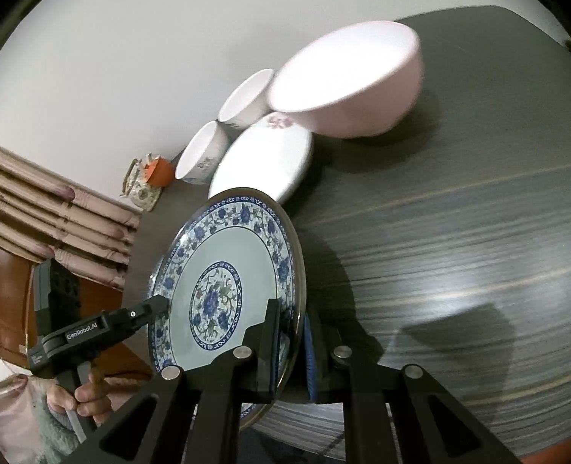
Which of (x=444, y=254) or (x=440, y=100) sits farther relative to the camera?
(x=440, y=100)

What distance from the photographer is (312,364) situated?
0.073 metres

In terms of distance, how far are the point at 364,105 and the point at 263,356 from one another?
156 mm

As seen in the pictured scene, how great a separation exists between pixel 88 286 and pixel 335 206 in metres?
1.213

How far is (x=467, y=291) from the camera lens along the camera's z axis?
0.373 feet

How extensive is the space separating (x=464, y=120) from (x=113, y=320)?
1.229 feet

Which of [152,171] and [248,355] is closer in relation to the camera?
[248,355]

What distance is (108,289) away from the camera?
906mm

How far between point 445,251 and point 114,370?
4.864 feet

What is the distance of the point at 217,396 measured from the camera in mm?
51

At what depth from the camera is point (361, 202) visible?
7.54 inches

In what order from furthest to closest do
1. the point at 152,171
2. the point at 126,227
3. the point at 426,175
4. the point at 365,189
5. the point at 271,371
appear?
the point at 126,227 → the point at 152,171 → the point at 365,189 → the point at 426,175 → the point at 271,371

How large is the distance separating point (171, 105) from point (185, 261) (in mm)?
500

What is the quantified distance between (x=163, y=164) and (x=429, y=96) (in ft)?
2.021

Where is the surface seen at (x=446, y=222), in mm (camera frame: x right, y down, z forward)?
(114, -9, 138)

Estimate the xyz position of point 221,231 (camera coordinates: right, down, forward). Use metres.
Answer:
(-0.054, -0.001, 0.191)

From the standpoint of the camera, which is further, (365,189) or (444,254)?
(365,189)

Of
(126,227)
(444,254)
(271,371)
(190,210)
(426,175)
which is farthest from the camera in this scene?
(126,227)

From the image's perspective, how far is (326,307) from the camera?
178 mm

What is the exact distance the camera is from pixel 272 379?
68 millimetres

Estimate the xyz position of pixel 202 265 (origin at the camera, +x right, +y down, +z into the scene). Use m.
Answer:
(-0.074, 0.029, 0.197)

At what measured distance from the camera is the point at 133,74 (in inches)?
15.19

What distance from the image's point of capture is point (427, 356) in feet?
0.380
